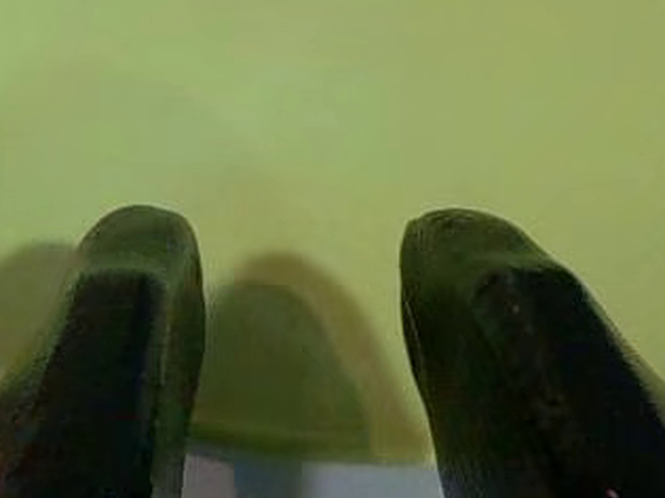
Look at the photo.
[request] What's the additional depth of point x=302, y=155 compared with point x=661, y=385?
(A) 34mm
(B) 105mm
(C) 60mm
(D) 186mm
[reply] (C) 60mm
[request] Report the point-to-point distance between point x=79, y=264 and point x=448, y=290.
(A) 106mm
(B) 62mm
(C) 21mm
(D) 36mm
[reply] (D) 36mm
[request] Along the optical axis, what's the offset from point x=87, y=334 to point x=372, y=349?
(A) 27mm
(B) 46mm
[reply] (B) 46mm
